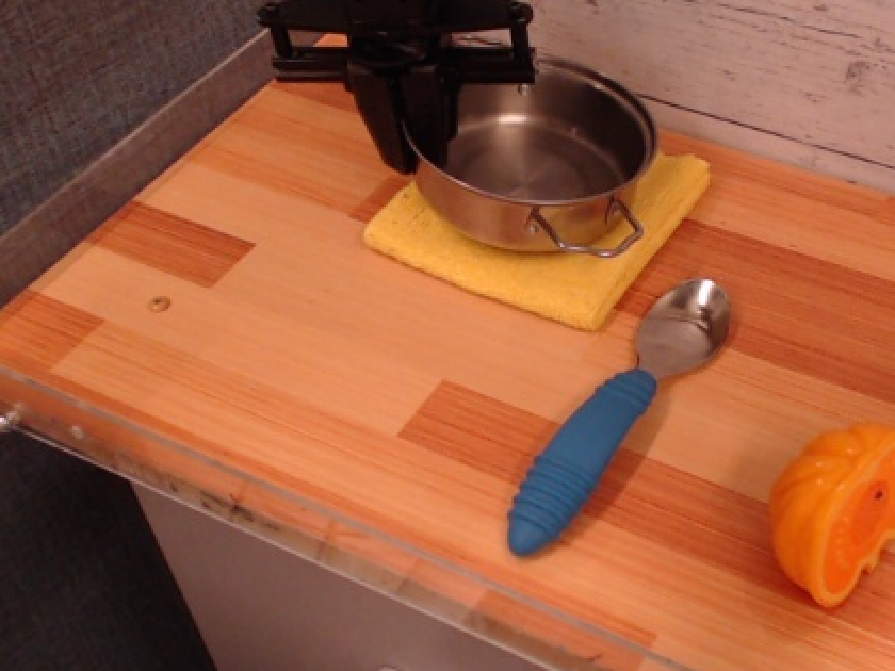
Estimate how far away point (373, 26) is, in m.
0.47
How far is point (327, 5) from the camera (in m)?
0.48
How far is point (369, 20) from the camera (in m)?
0.47
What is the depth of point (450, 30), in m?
0.47
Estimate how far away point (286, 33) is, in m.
0.49
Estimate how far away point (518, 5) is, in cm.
47.4
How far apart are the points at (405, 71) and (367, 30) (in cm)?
2.5
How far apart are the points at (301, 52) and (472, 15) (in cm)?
7.3
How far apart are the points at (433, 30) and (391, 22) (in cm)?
1.6
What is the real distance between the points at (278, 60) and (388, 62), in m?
0.04
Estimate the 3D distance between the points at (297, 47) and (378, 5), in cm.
5.2
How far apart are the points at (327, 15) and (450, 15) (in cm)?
4.7
